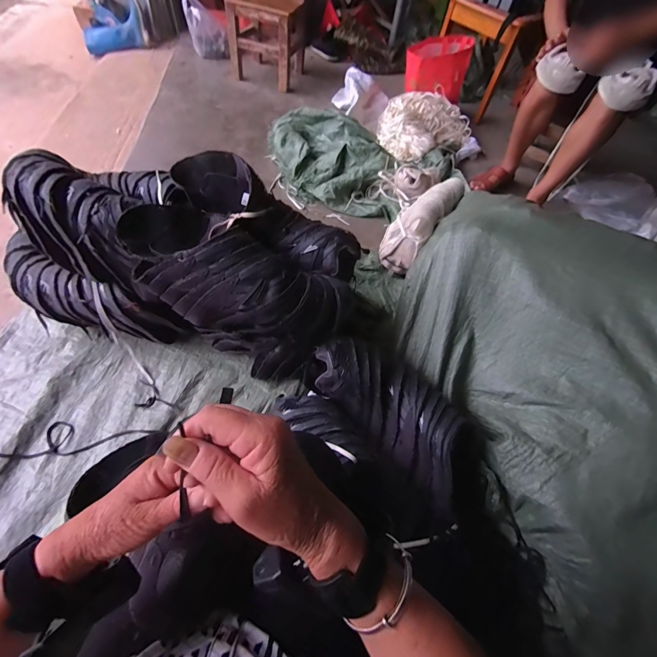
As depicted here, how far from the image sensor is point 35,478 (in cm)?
75.1

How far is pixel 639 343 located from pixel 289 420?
81.3 centimetres

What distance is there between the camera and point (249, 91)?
6.303ft

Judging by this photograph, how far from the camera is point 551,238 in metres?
0.87

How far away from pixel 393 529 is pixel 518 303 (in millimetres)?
613

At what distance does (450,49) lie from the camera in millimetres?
1660

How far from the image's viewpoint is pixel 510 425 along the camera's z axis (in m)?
0.83

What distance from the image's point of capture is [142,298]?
0.80 m

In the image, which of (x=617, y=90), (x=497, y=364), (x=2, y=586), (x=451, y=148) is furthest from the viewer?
(x=451, y=148)

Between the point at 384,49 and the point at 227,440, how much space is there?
2.74 metres

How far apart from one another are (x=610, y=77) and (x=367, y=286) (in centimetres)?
95.7

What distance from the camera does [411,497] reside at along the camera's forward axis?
74.6 cm

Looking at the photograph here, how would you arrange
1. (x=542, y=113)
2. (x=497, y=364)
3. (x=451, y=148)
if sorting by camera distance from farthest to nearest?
1. (x=451, y=148)
2. (x=542, y=113)
3. (x=497, y=364)

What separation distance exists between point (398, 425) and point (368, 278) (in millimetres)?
543

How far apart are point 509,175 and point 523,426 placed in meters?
1.26

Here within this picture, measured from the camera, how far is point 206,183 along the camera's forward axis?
2.726 feet

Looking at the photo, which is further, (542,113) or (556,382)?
(542,113)

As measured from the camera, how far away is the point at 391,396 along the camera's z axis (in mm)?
788

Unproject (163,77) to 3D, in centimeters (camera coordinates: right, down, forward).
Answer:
(-91.1, -138.3, 190.1)

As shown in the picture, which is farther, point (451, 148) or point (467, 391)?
point (451, 148)

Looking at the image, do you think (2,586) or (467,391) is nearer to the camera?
(2,586)

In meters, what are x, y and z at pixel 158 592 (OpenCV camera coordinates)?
(-0.174, 0.269, 0.351)

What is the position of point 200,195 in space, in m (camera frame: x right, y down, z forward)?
(-0.302, -0.315, 0.814)
